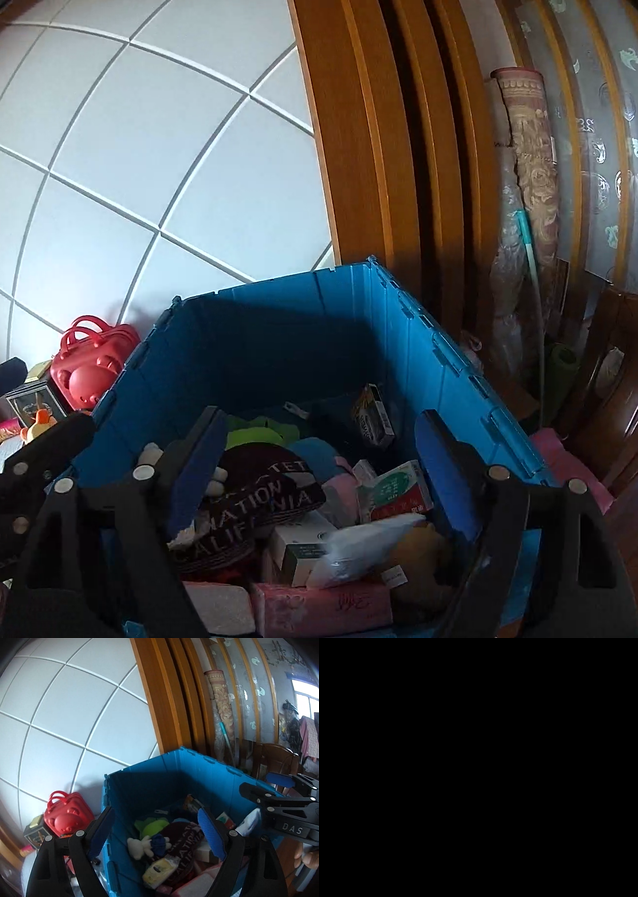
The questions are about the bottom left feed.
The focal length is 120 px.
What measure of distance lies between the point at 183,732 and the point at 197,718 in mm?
165

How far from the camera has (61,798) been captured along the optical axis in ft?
1.625

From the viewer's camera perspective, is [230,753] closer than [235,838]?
No

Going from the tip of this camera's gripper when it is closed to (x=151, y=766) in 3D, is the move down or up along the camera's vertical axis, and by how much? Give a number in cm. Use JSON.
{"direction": "up", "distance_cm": 6.8}

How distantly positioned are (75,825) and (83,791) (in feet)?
0.744

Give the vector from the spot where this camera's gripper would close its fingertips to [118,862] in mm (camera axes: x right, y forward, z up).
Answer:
(-71, 46, -128)

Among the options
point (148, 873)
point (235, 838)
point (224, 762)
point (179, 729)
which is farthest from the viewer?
point (224, 762)

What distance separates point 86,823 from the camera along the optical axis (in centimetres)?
57.0

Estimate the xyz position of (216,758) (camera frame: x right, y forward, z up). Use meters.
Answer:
(0.514, 0.981, 0.139)

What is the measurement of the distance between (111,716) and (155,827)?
0.625m

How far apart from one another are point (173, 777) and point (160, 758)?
0.127 m

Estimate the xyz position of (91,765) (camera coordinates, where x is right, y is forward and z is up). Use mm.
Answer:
(-393, 654, 51)

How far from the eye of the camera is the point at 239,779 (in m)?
0.299

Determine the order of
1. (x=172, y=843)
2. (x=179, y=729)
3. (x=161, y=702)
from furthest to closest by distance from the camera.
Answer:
(x=179, y=729)
(x=161, y=702)
(x=172, y=843)

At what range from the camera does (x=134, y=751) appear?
0.768m

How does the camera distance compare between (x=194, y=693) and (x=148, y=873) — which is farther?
(x=194, y=693)

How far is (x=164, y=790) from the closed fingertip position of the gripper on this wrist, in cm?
51.4

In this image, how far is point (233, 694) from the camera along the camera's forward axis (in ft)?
2.861

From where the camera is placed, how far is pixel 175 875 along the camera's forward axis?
20.0 cm

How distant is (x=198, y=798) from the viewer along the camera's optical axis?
0.565 metres

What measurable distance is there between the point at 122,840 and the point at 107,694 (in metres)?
0.723

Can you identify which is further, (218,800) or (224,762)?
(224,762)

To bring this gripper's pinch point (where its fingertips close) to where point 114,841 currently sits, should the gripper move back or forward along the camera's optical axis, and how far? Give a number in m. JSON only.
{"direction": "forward", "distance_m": 0.092}

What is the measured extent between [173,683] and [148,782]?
0.596 meters

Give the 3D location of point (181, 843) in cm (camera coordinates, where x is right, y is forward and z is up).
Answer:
(6.1, 27.1, -17.5)

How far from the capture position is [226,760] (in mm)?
1060

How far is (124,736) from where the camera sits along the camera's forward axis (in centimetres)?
70.6
